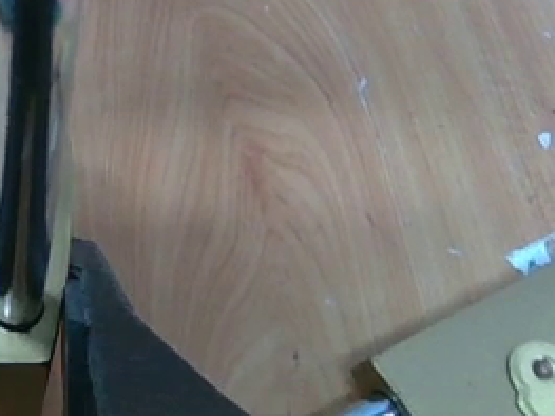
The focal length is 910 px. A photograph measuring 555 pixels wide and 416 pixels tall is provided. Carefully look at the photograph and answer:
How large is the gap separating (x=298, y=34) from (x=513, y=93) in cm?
4.8

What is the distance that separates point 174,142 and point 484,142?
66 mm

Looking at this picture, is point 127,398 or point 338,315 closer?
point 127,398

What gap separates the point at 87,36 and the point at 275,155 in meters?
0.05

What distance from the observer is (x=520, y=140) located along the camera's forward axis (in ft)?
0.68

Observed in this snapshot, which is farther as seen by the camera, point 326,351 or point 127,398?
point 326,351

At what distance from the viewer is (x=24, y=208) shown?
8.1 cm

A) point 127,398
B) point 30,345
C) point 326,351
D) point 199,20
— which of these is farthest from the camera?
point 199,20

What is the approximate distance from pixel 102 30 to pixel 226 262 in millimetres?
56

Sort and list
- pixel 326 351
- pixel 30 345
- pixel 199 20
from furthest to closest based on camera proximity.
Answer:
pixel 199 20 → pixel 326 351 → pixel 30 345

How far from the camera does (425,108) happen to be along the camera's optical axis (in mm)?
203

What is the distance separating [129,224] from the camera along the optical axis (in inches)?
6.70

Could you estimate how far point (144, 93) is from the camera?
0.18m

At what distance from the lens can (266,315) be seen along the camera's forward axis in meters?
0.17

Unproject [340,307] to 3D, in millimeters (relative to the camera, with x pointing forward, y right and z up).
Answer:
(177, 10, -18)

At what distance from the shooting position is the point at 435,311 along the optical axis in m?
0.18

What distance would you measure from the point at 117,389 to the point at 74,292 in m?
0.03

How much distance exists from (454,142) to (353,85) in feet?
0.08

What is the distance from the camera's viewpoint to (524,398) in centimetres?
16.3

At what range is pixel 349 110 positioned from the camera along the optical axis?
0.645 feet

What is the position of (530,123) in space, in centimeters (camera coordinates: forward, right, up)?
(20.9, 5.2, 1.8)

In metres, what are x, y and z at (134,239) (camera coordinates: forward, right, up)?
(0.170, -0.027, -0.006)
